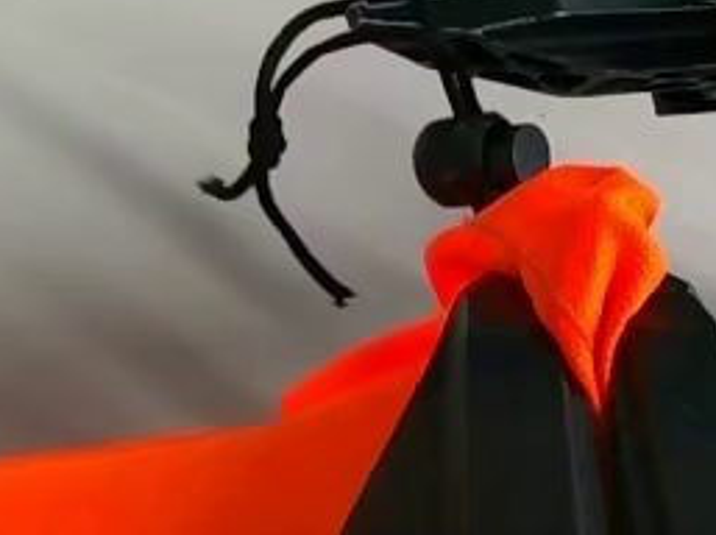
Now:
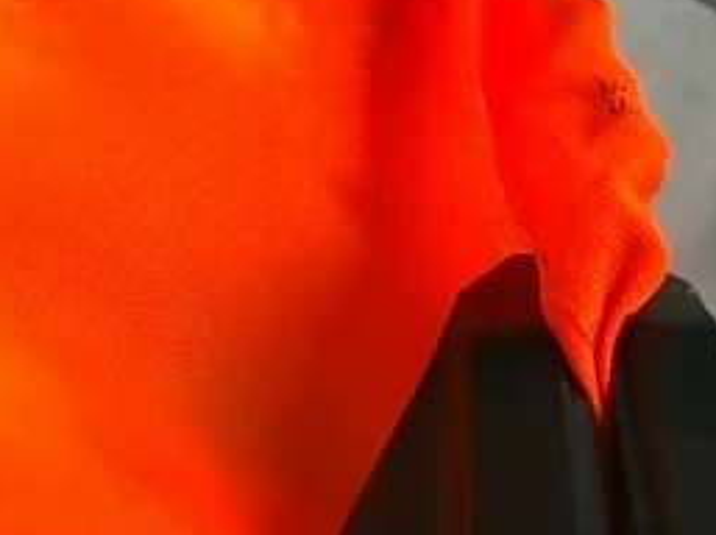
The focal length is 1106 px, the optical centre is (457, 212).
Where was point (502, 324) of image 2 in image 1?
on the gripper
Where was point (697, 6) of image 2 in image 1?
out of view
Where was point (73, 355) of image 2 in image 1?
out of view
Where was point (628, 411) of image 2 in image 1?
on the gripper
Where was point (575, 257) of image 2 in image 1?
on the gripper
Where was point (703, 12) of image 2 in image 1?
out of view
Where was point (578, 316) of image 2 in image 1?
on the gripper
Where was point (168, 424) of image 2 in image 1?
out of view
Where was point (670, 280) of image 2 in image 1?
on the gripper
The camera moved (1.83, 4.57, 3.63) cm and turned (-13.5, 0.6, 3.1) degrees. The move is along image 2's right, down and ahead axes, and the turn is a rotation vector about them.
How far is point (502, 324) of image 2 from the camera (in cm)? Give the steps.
Same point in image 1: it moves with the camera, so can't triangulate
Estimated depth ≈ 7.4 cm
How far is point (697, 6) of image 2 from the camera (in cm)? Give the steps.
Same point in image 1: out of view, so can't triangulate
Estimated depth ≈ 23.3 cm
